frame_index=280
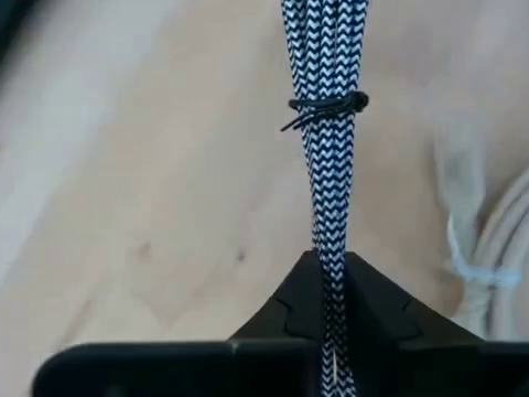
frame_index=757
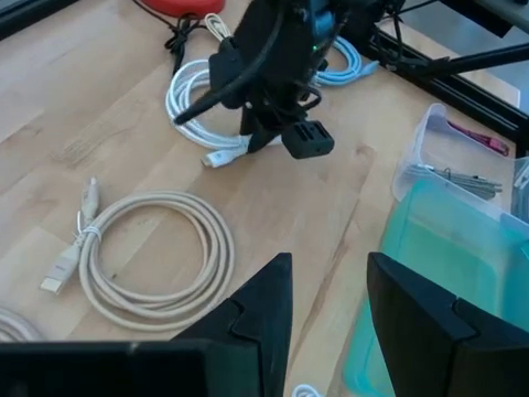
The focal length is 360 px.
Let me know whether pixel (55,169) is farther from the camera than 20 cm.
Yes
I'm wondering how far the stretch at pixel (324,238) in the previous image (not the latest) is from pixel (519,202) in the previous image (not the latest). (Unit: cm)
Approx. 11.6 cm
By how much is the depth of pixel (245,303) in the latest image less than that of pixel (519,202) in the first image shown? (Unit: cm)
7.9 cm
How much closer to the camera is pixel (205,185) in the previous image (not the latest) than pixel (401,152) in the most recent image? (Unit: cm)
34.6 cm
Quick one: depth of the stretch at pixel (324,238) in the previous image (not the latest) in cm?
Approx. 9.4 cm
